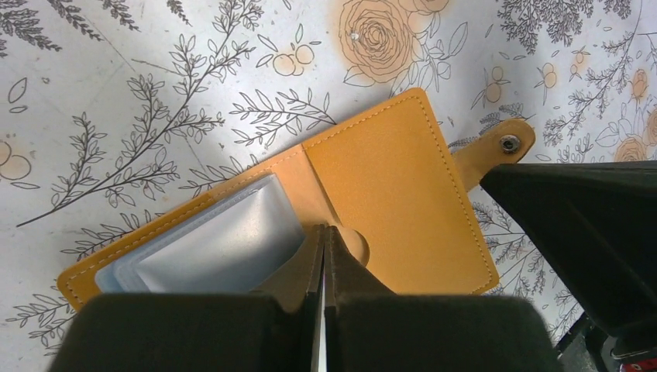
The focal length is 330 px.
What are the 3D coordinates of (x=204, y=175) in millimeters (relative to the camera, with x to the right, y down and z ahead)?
(-50, -6, 133)

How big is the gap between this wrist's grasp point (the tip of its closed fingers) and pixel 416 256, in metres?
0.04

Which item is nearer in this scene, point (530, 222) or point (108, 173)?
point (108, 173)

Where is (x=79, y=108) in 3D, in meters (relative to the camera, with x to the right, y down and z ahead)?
(-0.088, -0.028, 0.115)

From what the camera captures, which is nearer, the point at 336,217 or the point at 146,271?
the point at 146,271

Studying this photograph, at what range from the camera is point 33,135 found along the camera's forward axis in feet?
0.36

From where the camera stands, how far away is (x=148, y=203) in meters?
0.13

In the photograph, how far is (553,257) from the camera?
14.4 cm

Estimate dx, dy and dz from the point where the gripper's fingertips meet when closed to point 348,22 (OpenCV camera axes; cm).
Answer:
(1.0, -9.4, 0.0)

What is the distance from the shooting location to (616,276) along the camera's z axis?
127 mm

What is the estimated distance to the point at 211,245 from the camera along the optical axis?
0.12 metres

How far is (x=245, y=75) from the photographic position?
0.14 meters

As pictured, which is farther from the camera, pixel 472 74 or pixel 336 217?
pixel 472 74

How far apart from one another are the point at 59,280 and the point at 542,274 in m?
0.25

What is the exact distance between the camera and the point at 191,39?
4.97 inches

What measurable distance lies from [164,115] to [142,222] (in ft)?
0.14

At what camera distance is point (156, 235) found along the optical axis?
121 millimetres

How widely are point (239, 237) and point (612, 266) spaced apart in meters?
0.14

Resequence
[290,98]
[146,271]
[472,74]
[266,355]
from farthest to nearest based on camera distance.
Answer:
[472,74] > [290,98] > [146,271] > [266,355]

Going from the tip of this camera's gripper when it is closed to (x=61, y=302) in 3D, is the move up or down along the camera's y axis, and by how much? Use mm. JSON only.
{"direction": "down", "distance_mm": 22}

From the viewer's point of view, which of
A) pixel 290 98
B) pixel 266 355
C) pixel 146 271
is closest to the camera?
pixel 266 355

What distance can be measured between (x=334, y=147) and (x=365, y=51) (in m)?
0.05

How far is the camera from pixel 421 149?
0.476 feet

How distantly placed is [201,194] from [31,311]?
6.9 centimetres

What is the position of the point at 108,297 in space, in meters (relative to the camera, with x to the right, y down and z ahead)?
(-0.022, 0.011, 0.033)

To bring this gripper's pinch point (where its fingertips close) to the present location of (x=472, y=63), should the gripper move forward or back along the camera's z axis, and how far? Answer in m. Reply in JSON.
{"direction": "forward", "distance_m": 0.028}

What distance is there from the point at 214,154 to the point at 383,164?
0.07 metres
